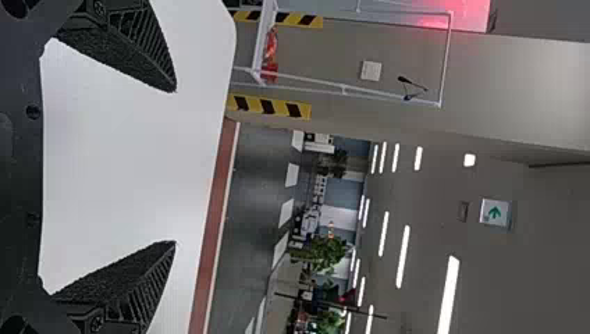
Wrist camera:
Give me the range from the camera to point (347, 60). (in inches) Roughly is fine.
About 80 in from the camera.
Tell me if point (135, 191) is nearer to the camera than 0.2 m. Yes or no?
no
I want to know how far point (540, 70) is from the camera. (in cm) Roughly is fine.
The depth is 187 cm.
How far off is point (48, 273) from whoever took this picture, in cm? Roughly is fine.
26 cm, roughly.
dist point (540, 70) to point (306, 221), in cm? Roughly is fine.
794 cm or so.
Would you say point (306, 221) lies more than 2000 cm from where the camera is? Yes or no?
no
